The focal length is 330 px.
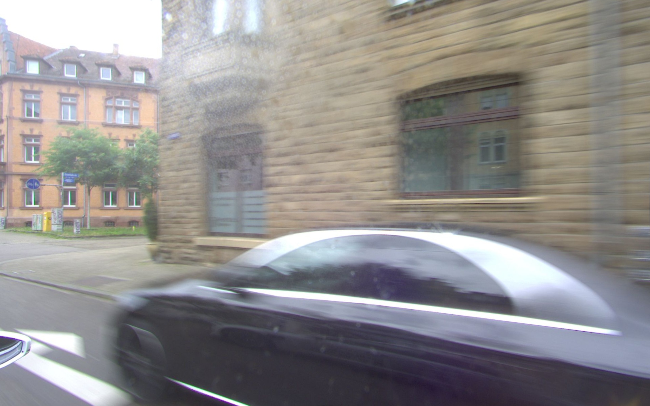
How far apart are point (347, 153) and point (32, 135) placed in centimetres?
3481

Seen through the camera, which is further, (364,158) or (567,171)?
(364,158)

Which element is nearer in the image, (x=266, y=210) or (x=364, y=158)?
(x=364, y=158)

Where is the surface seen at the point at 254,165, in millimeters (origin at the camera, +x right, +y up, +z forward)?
(-3417, 2012, 16006)

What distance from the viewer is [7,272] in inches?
339

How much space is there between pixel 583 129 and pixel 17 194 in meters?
38.5

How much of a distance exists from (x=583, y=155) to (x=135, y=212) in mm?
33942

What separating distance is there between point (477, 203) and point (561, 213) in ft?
3.71

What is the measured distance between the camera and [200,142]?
28.5 ft

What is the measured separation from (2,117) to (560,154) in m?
42.5

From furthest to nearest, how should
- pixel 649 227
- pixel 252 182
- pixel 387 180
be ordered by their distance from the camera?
pixel 252 182 > pixel 387 180 > pixel 649 227

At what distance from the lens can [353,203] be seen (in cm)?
653

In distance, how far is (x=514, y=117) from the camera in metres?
5.50

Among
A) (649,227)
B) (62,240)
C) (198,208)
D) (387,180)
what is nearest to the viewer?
(649,227)

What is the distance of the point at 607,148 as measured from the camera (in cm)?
461

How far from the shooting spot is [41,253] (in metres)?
12.5

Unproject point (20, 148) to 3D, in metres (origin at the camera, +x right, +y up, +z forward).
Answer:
(-26.37, 5.03, 28.78)

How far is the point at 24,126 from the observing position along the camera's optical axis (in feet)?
94.7

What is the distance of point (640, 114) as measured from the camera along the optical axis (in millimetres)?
4369

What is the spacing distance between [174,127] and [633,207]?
9775 millimetres

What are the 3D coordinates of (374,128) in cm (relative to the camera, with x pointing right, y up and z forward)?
(94, 149, 638)

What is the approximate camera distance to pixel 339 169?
671 centimetres

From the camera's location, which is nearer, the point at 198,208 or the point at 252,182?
the point at 198,208
